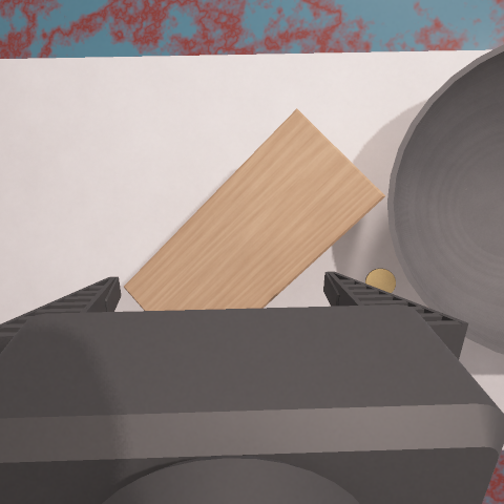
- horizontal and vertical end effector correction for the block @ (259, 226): 1.9 cm to the right / 0.7 cm up
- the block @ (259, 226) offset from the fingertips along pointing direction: 4.6 cm
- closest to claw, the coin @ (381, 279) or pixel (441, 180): the coin @ (381, 279)
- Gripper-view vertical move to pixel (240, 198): up
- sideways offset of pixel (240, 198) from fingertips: 1.0 cm to the right
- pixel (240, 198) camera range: 19.9 cm
